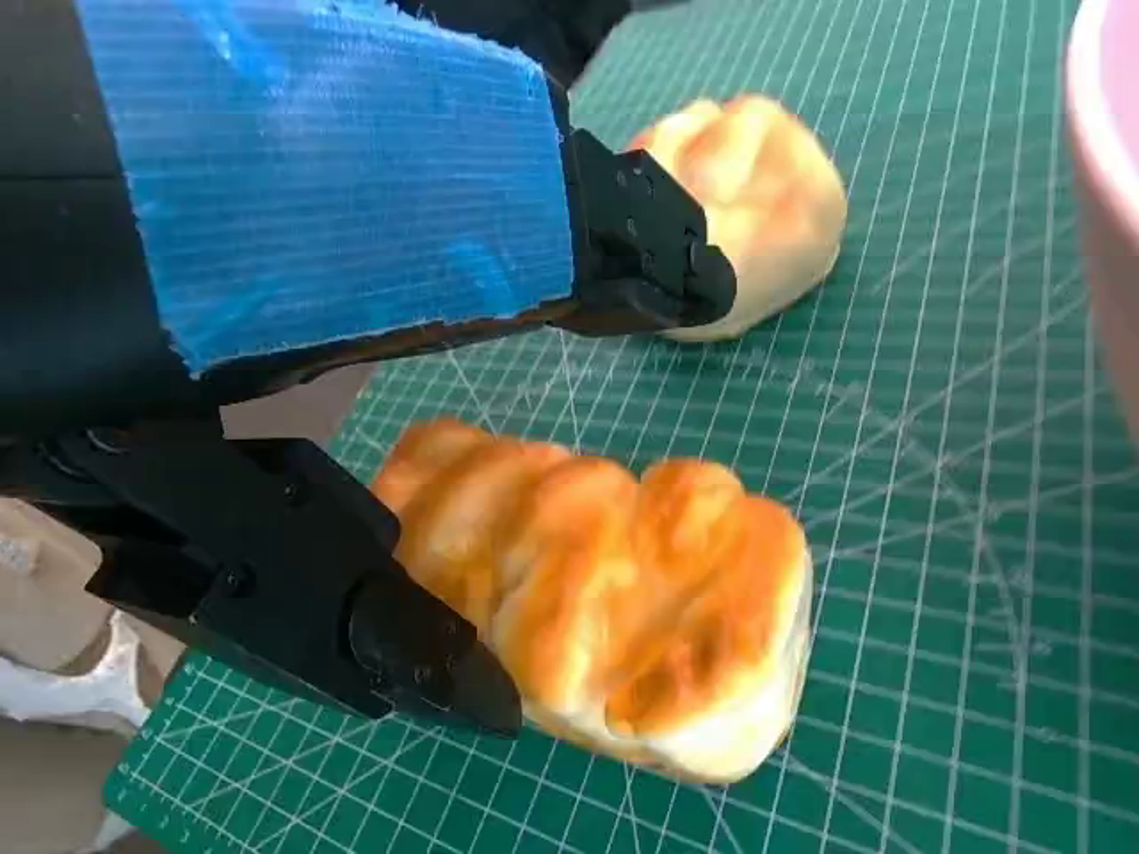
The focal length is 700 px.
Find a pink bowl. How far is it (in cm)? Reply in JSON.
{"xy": [1100, 70], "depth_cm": 9.0}
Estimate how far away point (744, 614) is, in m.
0.118
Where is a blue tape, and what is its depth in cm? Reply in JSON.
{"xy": [342, 168], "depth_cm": 6.1}
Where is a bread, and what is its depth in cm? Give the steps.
Pixel: (750, 161)
Edges: (725, 106), (764, 320)
Span in the image = sqrt((764 - 725)**2 + (320 - 106)**2) = 218 px
Physical span ~ 6.5 cm
Distance from the camera = focal length * physical span / span in the image = 700 * 6.5 / 218 = 20.9 cm
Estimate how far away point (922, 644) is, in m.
0.143
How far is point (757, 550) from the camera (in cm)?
12.5
